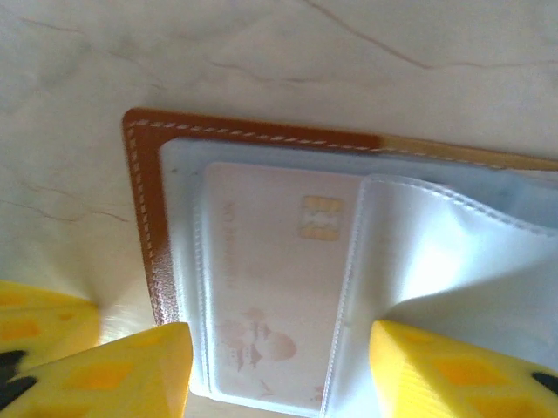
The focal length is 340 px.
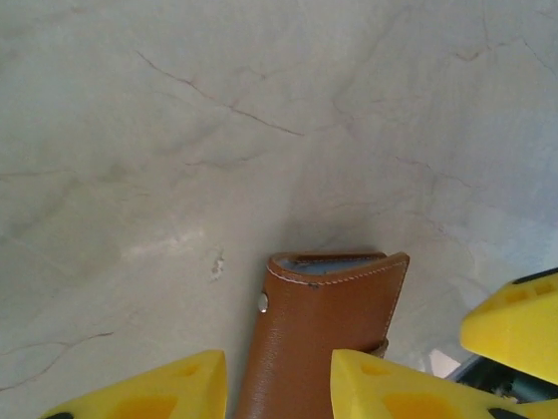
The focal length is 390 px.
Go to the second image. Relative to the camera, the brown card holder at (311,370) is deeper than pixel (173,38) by 2 inches.
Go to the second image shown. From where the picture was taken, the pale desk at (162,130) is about 4 inches away.
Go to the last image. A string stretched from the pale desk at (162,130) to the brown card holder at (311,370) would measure 4 inches.
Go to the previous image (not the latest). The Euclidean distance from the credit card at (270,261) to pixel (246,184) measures 1 inch.
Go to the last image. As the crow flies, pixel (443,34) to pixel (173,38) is 5 inches.
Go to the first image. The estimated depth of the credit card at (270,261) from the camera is 4 inches.
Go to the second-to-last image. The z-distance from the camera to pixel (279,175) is 3 inches.
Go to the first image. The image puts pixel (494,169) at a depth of 3 inches.
